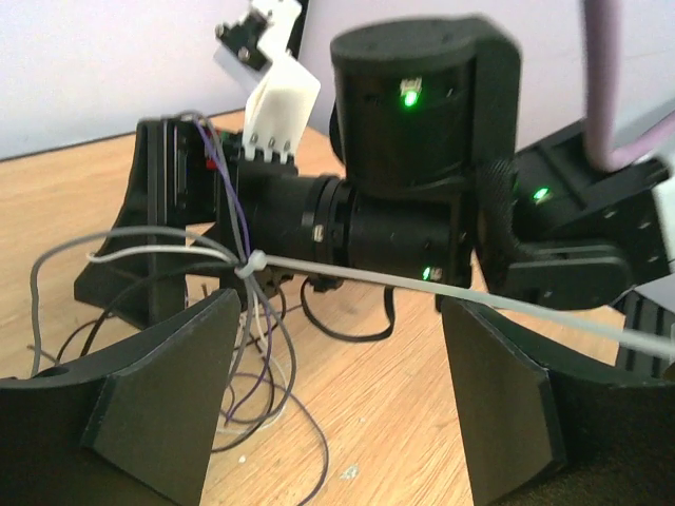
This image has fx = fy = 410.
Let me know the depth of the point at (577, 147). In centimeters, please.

Maybe 19.1 centimeters.

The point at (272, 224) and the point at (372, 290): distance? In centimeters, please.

Looks like 29.4 centimeters.

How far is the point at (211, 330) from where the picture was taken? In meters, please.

I'd estimate 0.115 meters.

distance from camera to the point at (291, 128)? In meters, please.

The camera is 0.241 meters from the point at (291, 128).

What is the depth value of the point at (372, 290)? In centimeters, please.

I'd estimate 49.0 centimeters.

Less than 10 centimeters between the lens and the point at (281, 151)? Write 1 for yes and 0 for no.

0

